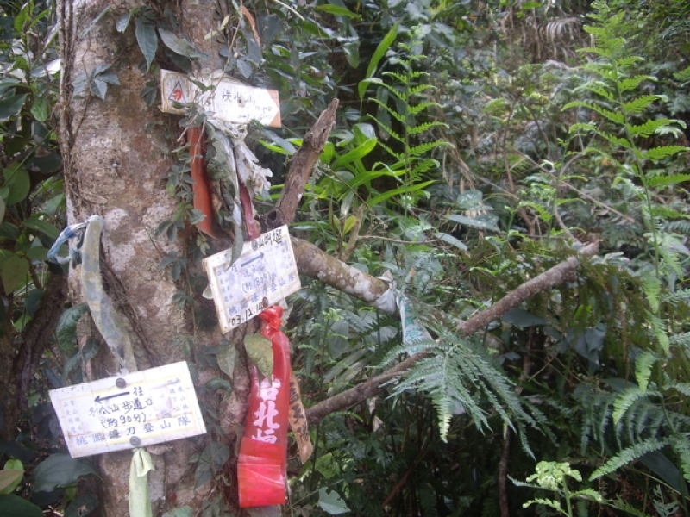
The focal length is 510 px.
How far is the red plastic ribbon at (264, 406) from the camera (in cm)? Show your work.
Opposite edges: (267, 308), (260, 506)
True size ~ 37.3 cm
Size in the image = sqrt((267 - 260)**2 + (506 - 308)**2) = 198 px
Distance from the camera = focal length * true size / size in the image = 510 * 37.3 / 198 = 96.1 cm
